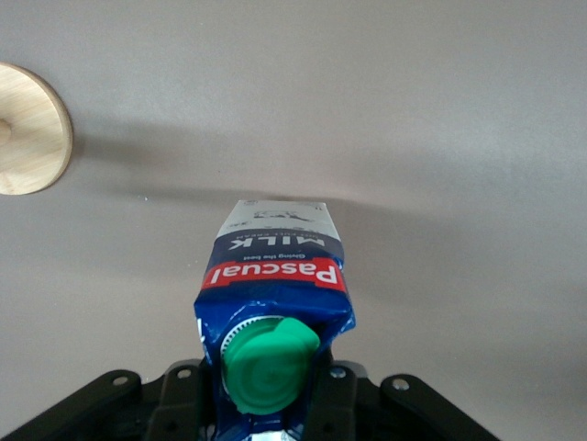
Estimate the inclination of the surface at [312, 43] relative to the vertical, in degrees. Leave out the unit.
90
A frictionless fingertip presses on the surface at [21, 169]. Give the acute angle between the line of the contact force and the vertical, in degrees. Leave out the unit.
1
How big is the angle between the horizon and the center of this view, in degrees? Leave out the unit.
77
